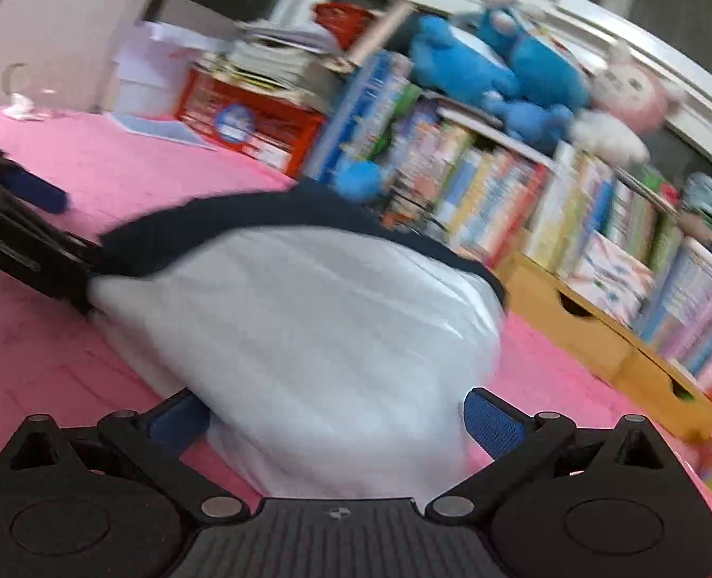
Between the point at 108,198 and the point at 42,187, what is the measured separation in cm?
8.7

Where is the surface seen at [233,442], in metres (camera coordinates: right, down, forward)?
(-0.041, 0.052, 0.123)

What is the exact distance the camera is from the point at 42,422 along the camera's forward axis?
67 millimetres

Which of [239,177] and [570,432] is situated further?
[239,177]

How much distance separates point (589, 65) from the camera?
1.921 feet

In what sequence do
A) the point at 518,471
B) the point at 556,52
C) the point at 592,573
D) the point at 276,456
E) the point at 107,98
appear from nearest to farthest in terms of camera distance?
the point at 592,573
the point at 518,471
the point at 276,456
the point at 556,52
the point at 107,98

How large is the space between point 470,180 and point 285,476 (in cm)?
58.5

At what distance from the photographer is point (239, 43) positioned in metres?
0.640

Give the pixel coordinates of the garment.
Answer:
(319,335)

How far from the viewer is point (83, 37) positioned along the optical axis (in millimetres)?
461

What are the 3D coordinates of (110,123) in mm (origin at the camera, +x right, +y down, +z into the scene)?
(-415, -290, 540)

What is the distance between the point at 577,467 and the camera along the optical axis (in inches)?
3.08

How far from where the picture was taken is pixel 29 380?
0.111 meters

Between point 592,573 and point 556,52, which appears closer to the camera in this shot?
point 592,573

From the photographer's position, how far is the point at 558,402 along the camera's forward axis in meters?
0.340

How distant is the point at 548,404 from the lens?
32.4cm

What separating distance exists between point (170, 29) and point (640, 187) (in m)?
0.861

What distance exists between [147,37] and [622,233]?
36.40 inches
